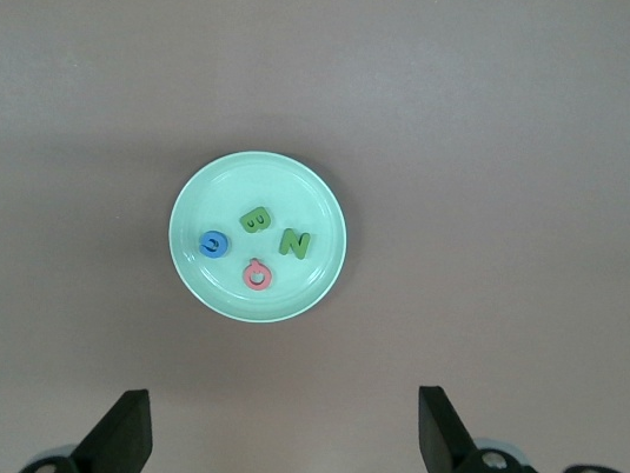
- How far back from the lens is the point at (206, 195) in mm? Leave out the unit.
= 518
- For this image, determine the depth of the point at (8, 380). Give it in mm. Leave out the unit.
= 589
- What's the range from the camera to the point at (110, 233) in mm? Leave out the unit.
= 537
